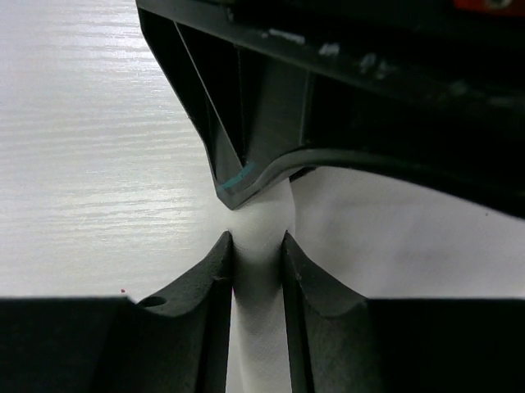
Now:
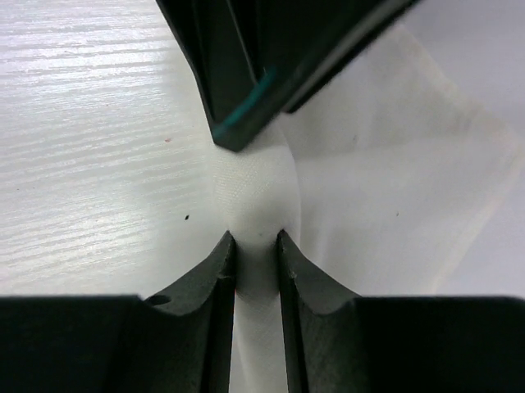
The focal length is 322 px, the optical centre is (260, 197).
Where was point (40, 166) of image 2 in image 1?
[140, 157]
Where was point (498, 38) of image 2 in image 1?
out of view
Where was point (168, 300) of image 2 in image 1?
on the gripper
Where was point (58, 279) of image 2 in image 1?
[138, 259]
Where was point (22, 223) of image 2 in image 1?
[117, 204]
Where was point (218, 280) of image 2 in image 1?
on the gripper
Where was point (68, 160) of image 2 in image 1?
[164, 155]
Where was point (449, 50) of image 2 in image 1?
out of view
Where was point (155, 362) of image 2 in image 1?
on the gripper
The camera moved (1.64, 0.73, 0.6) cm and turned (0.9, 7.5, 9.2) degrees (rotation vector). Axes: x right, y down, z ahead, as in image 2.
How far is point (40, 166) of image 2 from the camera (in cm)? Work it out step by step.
Same point in image 1: (140, 157)
Lens distortion: small
Without the rotation = (140, 157) rotated by (-0.9, -7.5, -9.2) degrees = (85, 184)
Shift in x = 85 - 40 = 45 px
Pixels from centre = 85 - 260 = -175 px
Depth = (focal length × move right - pixels from centre × move ahead) / shift = (322 × 1.64 - (-175) × 0.6) / 45 = (528.08 - (-105)) / 45 = 633.08 / 45 = 14.1 cm
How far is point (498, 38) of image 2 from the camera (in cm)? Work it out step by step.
Same point in image 1: out of view, so can't triangulate
Estimated depth ≈ 17.4 cm
